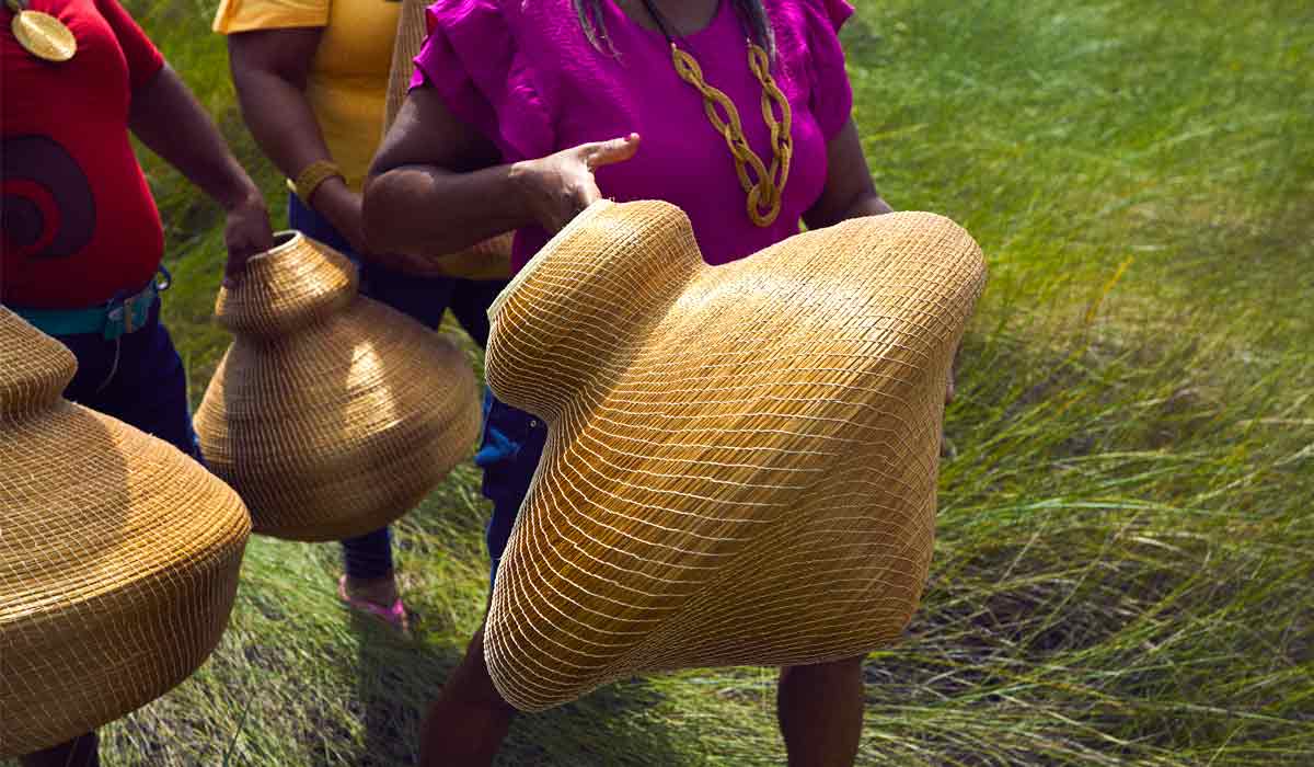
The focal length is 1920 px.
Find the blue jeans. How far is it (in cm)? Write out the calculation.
Pixel: (406, 302)
Endpoints: (388, 574), (401, 274)
Span in pixels = sqrt((401 - 388)^2 + (574 - 274)^2) = 300 px
Physical span: about 48.7 cm
Distance = focal length * physical span / span in pixels = 1920 * 48.7 / 300 = 311.7 cm
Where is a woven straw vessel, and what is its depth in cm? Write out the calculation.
Pixel: (722, 444)
Endpoints: (500, 693), (931, 215)
Span in pixels = sqrt((931 - 500)^2 + (693 - 215)^2) = 644 px
Physical span: about 66.2 cm
Distance = focal length * physical span / span in pixels = 1920 * 66.2 / 644 = 197.4 cm
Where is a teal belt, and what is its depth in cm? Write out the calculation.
Pixel: (100, 315)
Endpoints: (15, 313), (166, 288)
Span in pixels = sqrt((166 - 15)^2 + (313 - 288)^2) = 153 px
Physical span: about 21.7 cm
Distance = focal length * physical span / span in pixels = 1920 * 21.7 / 153 = 272.3 cm
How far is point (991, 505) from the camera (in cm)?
361.1
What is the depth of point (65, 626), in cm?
205.0
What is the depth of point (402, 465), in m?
2.774
